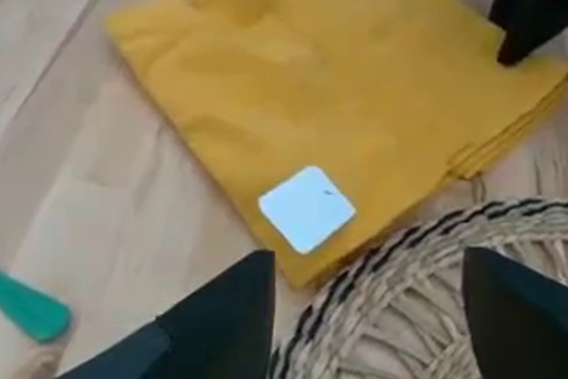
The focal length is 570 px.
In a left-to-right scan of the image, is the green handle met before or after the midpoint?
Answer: Before
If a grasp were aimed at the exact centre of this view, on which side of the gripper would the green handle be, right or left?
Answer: Left
